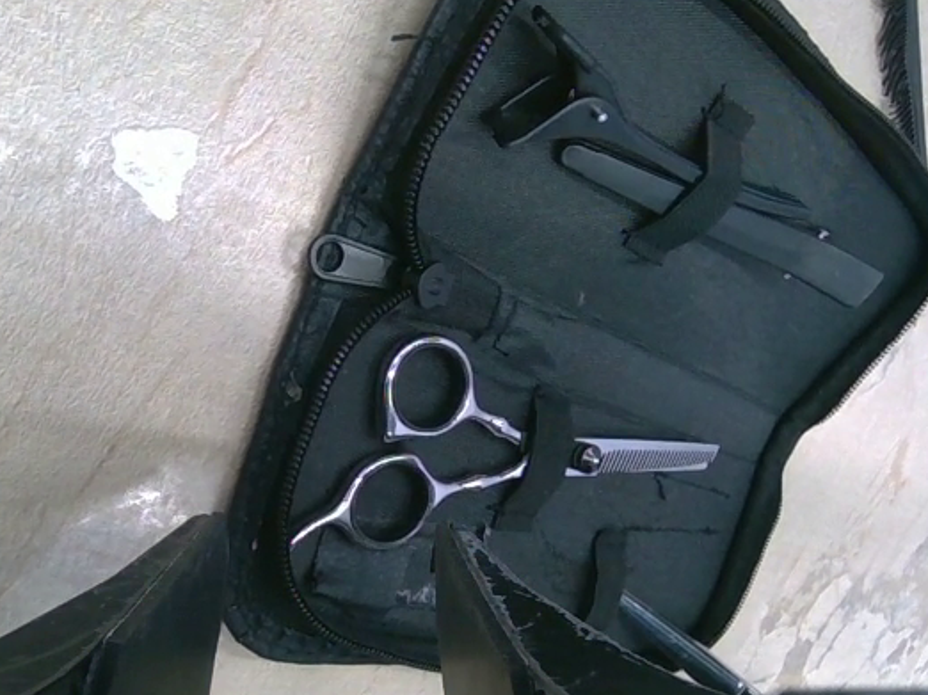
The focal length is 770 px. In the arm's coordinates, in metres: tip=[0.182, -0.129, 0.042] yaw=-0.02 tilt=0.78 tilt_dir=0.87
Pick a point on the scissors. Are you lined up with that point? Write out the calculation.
Scissors: pixel (605, 455)
Going straight down, the gripper lands at: (269, 493)
Error right in the picture ~ 0.108 m
Error up in the picture ~ -0.010 m (as if seen from straight overhead; perspective puts the point's pixel above the landing spot)
Picture right, in the arm's axes = (cos(yaw), sin(yaw)) = (cos(-0.02), sin(-0.02)) = (1.000, -0.020)
Picture up, in the arm's axes = (-sin(yaw), cos(yaw)) = (0.020, 1.000)
Move = error right * picture right + error up * picture up = 0.108 * (1.000, -0.020) + (-0.010) * (0.020, 1.000) = (0.108, -0.012) m
Target = tip + move = (0.182, -0.129) + (0.108, -0.012) = (0.290, -0.141) m
Length of the move = sqrt(0.108**2 + (-0.012)**2) = 0.109 m
Lined up (within 0.02 m)? 0.109 >= 0.02, so no
